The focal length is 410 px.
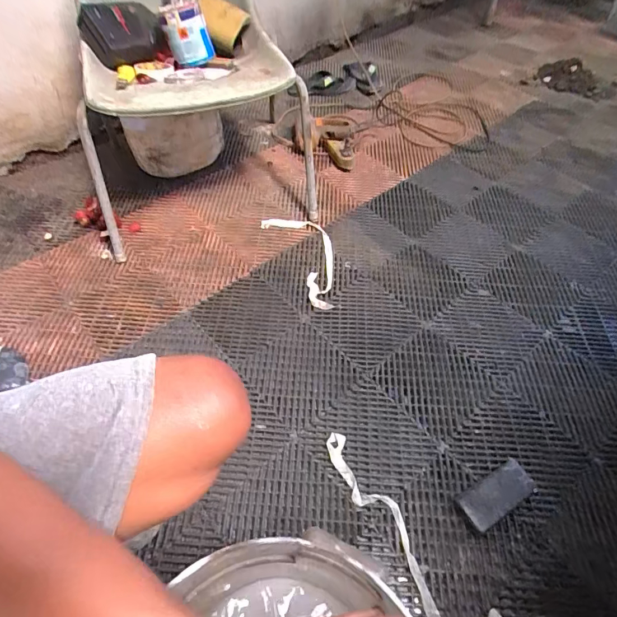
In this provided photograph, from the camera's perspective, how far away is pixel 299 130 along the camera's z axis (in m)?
1.274

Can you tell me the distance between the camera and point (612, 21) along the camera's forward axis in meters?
1.805

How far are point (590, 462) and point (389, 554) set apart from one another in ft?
1.388

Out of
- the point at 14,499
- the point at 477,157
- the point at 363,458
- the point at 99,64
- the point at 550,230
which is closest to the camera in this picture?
the point at 14,499

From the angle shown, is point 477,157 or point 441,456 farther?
point 477,157

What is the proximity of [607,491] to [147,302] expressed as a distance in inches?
40.13

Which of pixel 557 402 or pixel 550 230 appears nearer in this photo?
pixel 557 402

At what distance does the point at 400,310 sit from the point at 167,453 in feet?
2.313

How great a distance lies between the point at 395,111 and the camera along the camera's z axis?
1.438 meters

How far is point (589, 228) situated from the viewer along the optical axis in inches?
44.96

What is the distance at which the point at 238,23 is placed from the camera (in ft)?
3.040

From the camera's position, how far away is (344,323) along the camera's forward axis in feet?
3.123

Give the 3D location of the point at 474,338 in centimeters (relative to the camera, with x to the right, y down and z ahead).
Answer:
(38.1, 6.9, 93.6)

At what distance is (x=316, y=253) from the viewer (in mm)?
1067

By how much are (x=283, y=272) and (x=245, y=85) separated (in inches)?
16.60

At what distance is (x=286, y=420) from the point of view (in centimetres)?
80.9

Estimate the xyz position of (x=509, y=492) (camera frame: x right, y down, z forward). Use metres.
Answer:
(0.347, 0.318, 0.705)

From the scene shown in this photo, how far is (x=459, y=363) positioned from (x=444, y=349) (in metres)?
0.043

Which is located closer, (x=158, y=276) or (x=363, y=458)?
(x=363, y=458)

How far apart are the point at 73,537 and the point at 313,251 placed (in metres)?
0.870

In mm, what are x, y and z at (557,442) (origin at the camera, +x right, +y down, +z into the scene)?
(480, 259, 786)

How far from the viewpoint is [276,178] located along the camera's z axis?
1.232 meters

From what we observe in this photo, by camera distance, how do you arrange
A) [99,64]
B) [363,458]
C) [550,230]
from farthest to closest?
1. [550,230]
2. [99,64]
3. [363,458]
